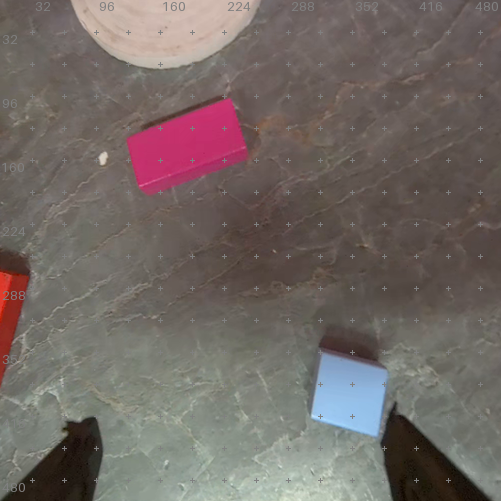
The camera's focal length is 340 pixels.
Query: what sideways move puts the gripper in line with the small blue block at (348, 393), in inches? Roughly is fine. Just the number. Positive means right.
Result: +2
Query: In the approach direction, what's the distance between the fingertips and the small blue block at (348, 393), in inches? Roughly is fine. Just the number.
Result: 2
